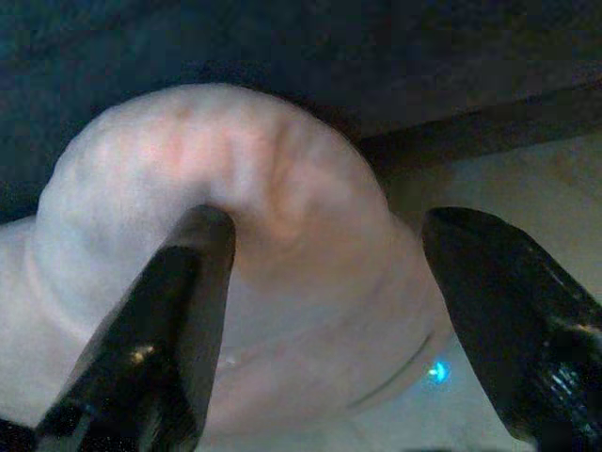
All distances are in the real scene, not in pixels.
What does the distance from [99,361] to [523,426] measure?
0.07m

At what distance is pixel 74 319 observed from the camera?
0.460 feet

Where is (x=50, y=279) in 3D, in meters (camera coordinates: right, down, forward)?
(-0.087, 0.020, 0.131)

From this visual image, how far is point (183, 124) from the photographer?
10.0 cm

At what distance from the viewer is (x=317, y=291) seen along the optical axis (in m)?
0.13

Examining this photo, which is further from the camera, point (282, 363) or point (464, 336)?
point (282, 363)

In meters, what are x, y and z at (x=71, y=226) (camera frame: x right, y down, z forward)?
(-0.067, 0.001, 0.111)

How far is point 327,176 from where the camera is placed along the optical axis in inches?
4.44

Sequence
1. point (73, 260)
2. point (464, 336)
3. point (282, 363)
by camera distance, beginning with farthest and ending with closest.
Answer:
point (282, 363), point (73, 260), point (464, 336)

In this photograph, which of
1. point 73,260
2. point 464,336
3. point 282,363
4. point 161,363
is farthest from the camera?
point 282,363

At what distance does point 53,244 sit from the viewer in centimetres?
11.9

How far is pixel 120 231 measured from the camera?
4.15 inches

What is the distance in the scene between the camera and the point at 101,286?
0.12 metres

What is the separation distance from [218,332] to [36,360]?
0.13 metres

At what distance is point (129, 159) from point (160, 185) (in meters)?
0.01

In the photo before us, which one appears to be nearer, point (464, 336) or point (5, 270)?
point (464, 336)

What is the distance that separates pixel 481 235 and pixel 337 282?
6.5cm

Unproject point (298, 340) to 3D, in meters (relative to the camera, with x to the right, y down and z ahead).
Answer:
(-0.001, 0.049, 0.159)

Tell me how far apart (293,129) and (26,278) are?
118 millimetres

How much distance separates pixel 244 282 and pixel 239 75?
0.201 feet

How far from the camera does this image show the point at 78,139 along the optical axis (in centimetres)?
11.4

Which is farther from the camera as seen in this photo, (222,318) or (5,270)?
(5,270)

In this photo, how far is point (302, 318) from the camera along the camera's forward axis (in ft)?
0.46
